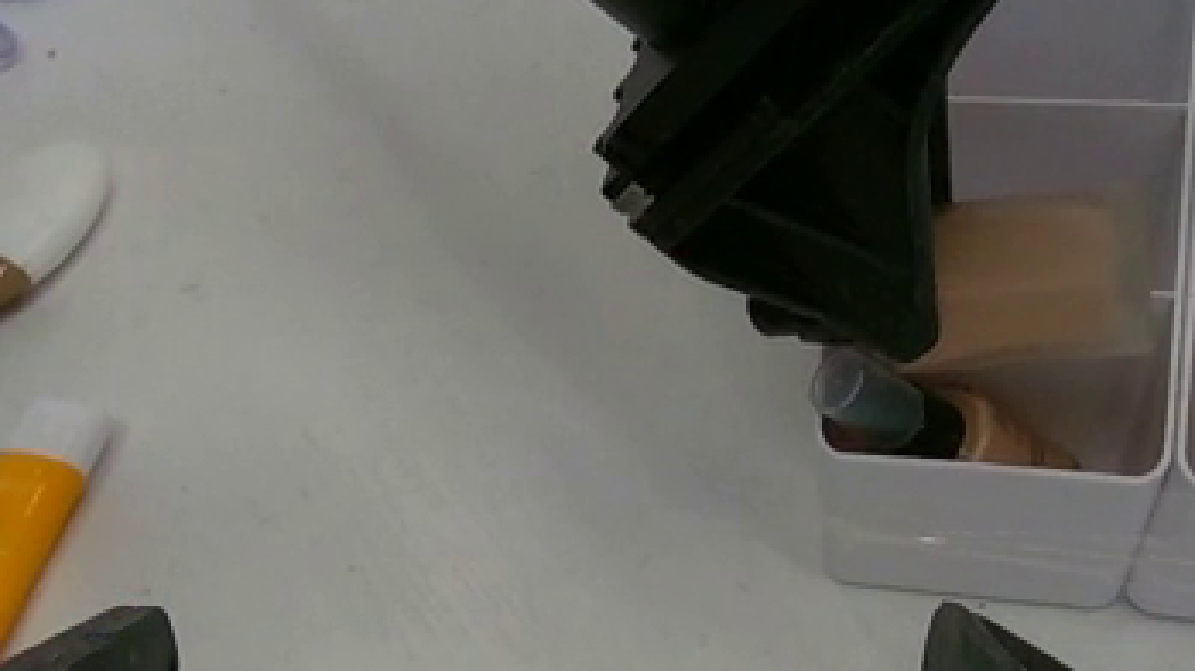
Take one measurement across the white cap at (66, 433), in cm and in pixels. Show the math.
True span: about 3.2 cm
Edges: (22, 420), (104, 445)
Apparent span = sqrt((104 - 22)^2 + (445 - 420)^2) = 86 px
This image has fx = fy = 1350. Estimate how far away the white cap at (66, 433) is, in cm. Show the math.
Depth = focal length * true span / apparent span = 1350 * 3.2 / 86 = 50.2 cm
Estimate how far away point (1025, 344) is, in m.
0.345
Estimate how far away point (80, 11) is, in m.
0.672
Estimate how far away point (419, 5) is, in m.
0.635
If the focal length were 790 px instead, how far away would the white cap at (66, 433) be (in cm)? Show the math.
Depth = focal length * true span / apparent span = 790 * 3.2 / 86 = 29.4 cm
